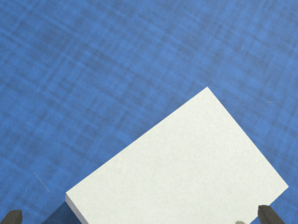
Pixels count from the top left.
### Check whether the distance from the camera to the block at (179,182) exceeds 70 mm.
yes

### Distance between the block at (179,182) and the point at (54,54) please
Give it in millimeters.
roughly 90 mm

### Estimate the distance between the camera and the point at (54,54). Give it in millimeters.
roughly 195 mm

### Quick one: depth of the point at (263,61) (millimeters)?
roughly 218 mm

### Range to the point at (109,102) (millimeters)?
roughly 193 mm

